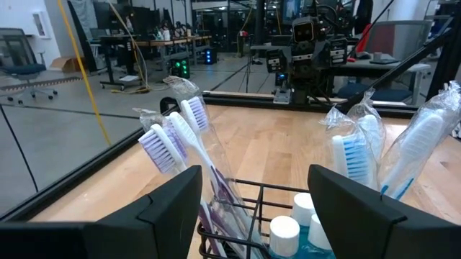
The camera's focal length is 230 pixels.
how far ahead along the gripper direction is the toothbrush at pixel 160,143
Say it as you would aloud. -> thirty-eight millimetres
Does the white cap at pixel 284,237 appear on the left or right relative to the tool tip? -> right
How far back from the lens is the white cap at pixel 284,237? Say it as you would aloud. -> one hundred seventy millimetres
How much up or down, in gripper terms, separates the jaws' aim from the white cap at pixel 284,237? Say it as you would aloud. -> down by seventy-six millimetres
